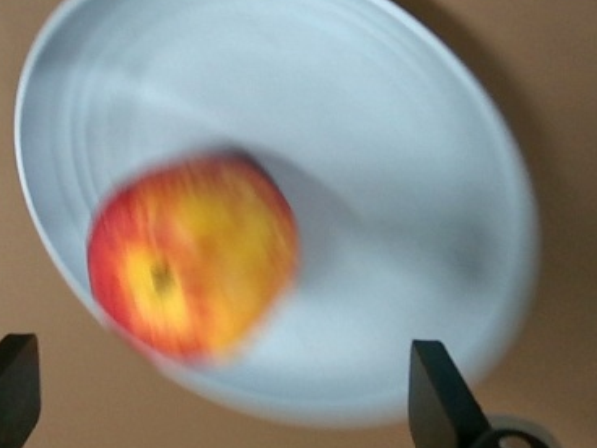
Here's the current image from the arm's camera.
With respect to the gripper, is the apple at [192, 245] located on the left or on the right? Left.
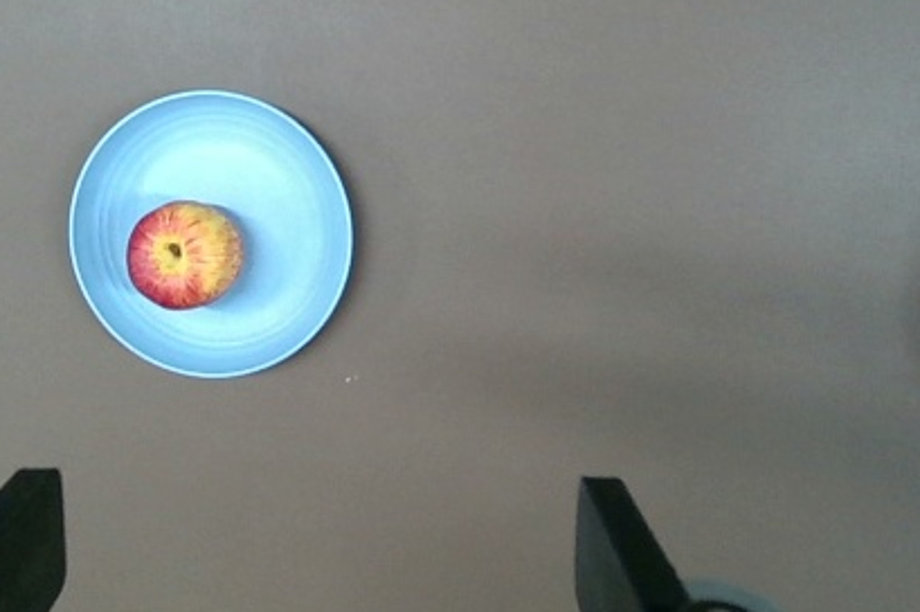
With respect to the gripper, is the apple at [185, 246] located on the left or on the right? Left.
